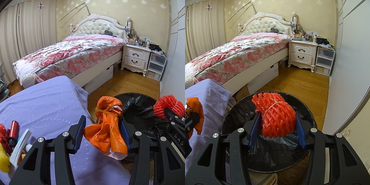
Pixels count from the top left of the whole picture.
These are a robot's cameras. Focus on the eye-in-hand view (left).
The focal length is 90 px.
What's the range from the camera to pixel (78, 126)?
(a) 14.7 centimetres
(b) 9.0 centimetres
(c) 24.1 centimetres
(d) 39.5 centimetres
(b)
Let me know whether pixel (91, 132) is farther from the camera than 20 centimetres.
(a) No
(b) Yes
(a)
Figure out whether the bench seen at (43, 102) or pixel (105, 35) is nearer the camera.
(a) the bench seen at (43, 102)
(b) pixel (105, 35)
(a)
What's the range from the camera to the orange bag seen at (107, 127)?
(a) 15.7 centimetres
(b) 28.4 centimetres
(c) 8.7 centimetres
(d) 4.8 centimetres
(c)
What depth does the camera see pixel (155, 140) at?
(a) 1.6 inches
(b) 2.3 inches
(b)
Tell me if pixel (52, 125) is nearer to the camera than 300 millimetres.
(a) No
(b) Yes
(b)
